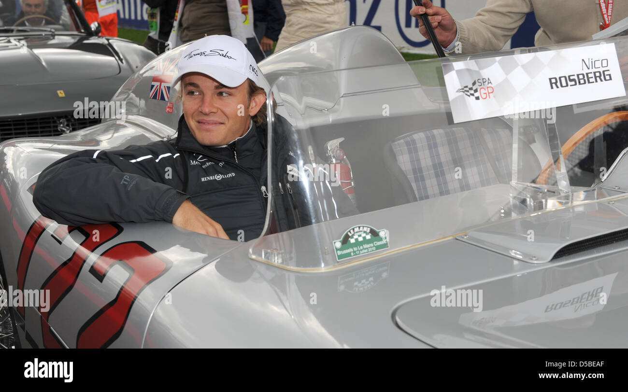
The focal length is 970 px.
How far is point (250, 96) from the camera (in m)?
2.426
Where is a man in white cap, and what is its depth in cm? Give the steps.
Pixel: (184, 163)
Edge pixels: (63, 223), (265, 106)
Span in pixels = √((265 − 63)² + (223 − 106)²) = 233 px
Actual span ≈ 55.9 cm
Distance from the camera = focal length × actual span ÷ span in pixels = 970 × 55.9 ÷ 233 = 232.7 cm
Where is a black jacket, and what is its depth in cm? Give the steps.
Pixel: (181, 181)
Edge pixels: (38, 184), (342, 191)
Span in pixels = √((342 − 38)² + (191 − 184)²) = 304 px
Actual span ≈ 69.3 cm
Distance from the camera = focal length × actual span ÷ span in pixels = 970 × 69.3 ÷ 304 = 221.1 cm
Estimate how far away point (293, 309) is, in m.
1.643
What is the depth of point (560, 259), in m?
1.761
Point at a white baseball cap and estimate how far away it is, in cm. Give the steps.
Pixel: (219, 60)
Edge pixels: (181, 56), (257, 65)
Span in pixels = √((257 − 181)² + (65 − 56)²) = 77 px
Actual span ≈ 18.4 cm
Distance from the camera = focal length × actual span ÷ span in pixels = 970 × 18.4 ÷ 77 = 231.8 cm
